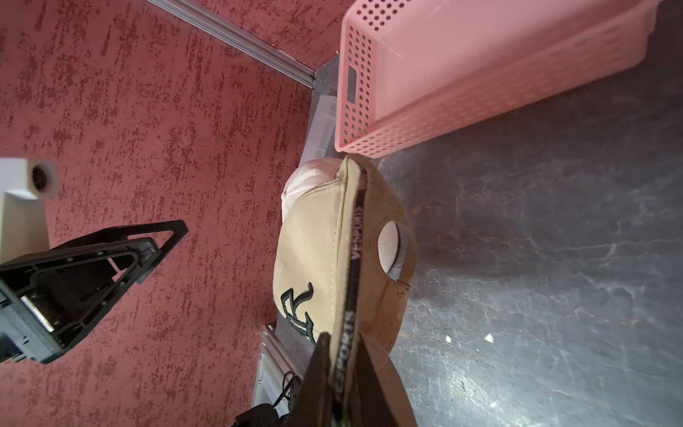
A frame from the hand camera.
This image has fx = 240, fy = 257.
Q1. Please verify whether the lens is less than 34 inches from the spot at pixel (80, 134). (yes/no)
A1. yes

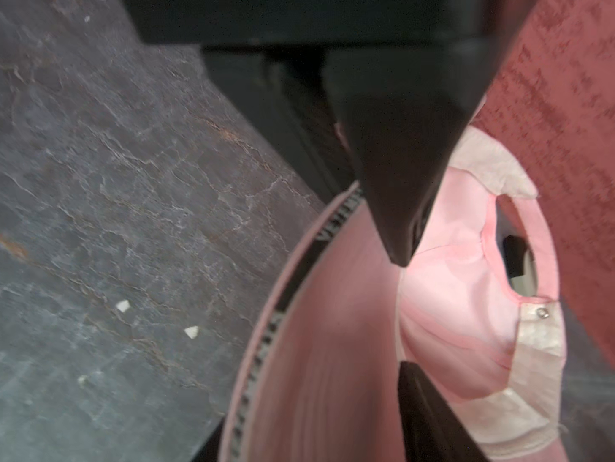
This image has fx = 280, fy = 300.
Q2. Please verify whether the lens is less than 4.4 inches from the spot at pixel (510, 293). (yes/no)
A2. no

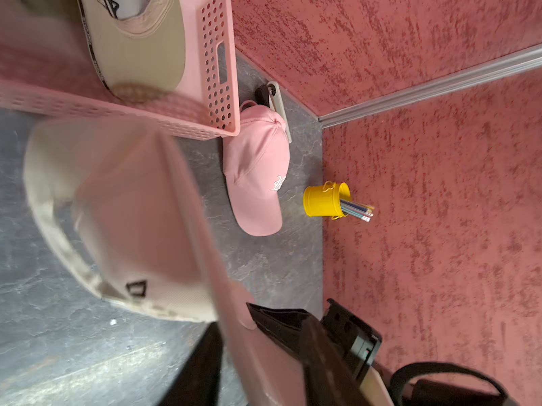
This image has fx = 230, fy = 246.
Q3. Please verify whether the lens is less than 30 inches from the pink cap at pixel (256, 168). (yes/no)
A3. yes

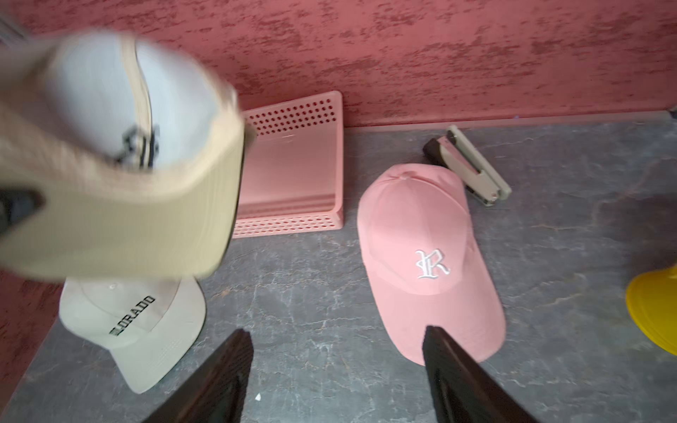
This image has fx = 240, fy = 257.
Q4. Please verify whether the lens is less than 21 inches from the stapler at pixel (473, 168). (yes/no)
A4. yes

